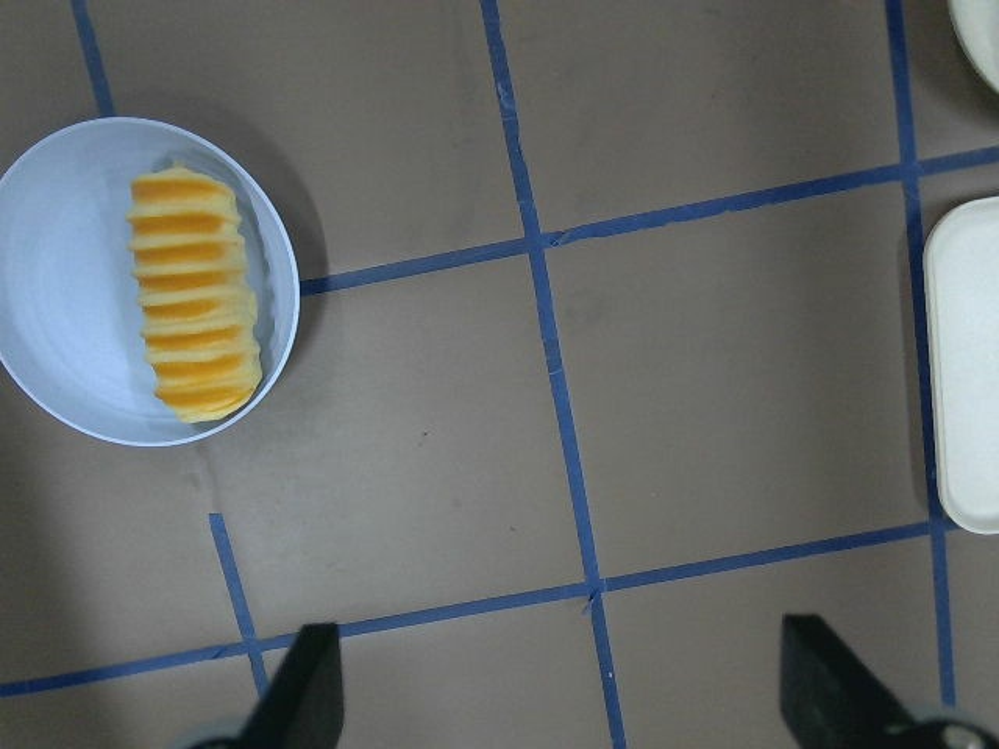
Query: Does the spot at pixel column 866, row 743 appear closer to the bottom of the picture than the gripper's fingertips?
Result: yes
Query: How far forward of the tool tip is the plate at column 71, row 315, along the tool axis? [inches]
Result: 12.4 inches
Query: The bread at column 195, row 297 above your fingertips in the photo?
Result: yes
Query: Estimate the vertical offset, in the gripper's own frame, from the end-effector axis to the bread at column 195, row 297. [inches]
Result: 2.9 inches up
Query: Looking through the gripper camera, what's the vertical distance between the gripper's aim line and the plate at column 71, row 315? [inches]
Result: 2.4 inches up
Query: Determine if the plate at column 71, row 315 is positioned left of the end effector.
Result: yes
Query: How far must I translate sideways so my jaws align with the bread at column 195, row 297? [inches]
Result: 7.6 inches to the left
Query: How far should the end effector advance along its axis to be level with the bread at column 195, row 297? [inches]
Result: 10.8 inches
